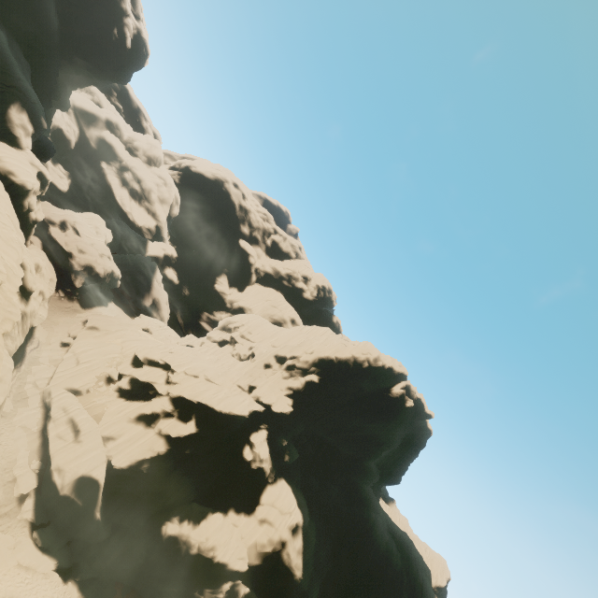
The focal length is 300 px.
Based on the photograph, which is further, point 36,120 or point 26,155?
point 36,120

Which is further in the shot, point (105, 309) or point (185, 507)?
point (105, 309)

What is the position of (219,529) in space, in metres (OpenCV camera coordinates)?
(-8.35, 24.07, 31.25)

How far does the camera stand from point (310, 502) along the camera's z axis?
41688mm

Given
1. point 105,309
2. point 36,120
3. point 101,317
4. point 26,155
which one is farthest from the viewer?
point 105,309

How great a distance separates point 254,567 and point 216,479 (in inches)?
377

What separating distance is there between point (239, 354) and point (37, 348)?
95.3 ft

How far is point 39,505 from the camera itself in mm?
27812

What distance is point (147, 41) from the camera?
5541 cm

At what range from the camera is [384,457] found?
54.4 metres

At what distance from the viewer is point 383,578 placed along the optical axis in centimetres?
4372

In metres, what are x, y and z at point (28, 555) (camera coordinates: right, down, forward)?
(-22.26, 21.11, 24.61)

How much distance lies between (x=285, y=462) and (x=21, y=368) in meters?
33.6

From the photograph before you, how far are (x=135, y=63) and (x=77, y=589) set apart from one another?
74.8 metres

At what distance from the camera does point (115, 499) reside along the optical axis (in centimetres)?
3125

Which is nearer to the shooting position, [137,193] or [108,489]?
[108,489]

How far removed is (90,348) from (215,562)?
2965cm

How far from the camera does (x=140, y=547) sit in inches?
1151

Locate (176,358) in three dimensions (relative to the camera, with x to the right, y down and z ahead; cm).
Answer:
(-1777, 858, 4325)

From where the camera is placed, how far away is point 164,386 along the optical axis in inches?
1515

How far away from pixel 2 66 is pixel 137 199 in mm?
40504

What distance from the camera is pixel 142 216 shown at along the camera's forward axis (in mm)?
72438

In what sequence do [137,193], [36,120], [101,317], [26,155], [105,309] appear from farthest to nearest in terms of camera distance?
[137,193], [105,309], [101,317], [36,120], [26,155]
